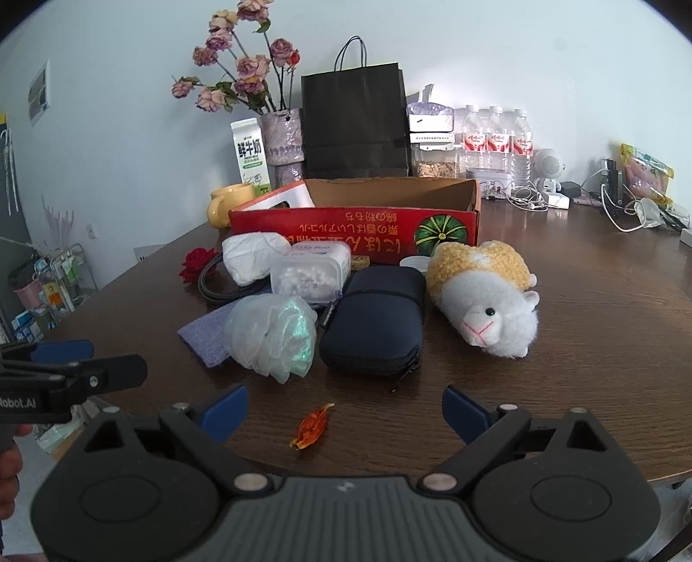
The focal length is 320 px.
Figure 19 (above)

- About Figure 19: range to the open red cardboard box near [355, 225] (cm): 36.3
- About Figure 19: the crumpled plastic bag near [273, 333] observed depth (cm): 19.9
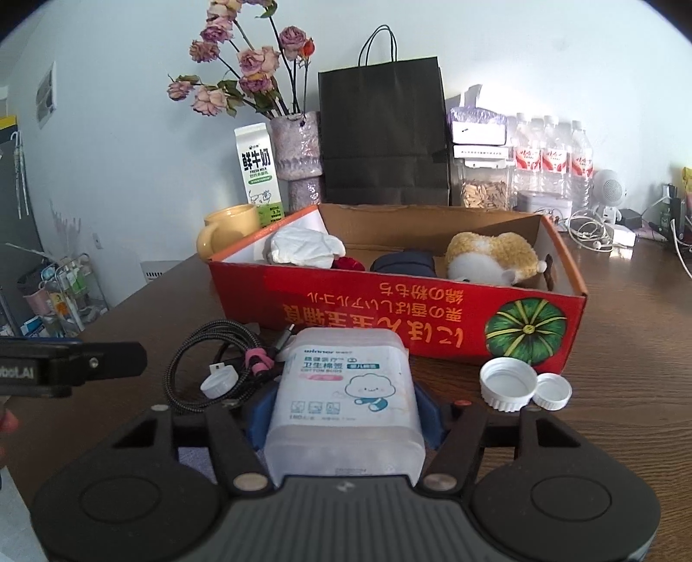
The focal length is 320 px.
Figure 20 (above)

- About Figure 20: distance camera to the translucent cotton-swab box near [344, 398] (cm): 11.2
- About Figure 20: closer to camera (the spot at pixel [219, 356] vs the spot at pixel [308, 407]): spot at pixel [308, 407]
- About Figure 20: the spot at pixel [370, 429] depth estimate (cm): 9.9
